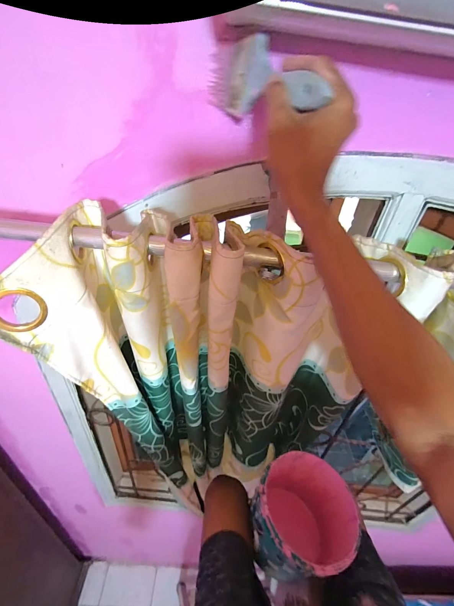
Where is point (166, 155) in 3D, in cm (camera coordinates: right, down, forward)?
(-8.5, -20.8, 39.5)

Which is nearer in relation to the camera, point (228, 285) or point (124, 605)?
point (228, 285)

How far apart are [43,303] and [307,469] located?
546 millimetres

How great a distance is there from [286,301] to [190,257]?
0.13m

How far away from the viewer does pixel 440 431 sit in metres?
0.22

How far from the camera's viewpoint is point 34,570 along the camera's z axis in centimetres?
117.8

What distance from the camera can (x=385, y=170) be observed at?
39.0cm

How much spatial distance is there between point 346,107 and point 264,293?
0.685 ft

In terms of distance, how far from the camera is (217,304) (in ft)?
1.10

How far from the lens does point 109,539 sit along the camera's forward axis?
1745mm

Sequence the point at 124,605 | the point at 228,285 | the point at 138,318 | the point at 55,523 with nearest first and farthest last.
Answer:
the point at 228,285, the point at 138,318, the point at 55,523, the point at 124,605

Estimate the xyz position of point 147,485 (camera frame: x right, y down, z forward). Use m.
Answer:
(-0.345, 0.797, 1.220)

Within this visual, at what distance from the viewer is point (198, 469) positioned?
63.5 cm

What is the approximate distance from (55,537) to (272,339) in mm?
1660

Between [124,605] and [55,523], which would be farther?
[124,605]

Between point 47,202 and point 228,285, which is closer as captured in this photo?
point 228,285

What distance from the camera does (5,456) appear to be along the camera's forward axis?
948mm

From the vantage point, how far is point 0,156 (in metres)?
0.41

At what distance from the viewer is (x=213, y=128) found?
368mm

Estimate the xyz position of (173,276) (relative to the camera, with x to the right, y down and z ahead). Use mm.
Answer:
(-59, -29, 309)

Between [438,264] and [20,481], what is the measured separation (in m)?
1.43

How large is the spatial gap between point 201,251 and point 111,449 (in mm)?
1182

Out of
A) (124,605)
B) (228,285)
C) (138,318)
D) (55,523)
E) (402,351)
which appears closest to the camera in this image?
(402,351)
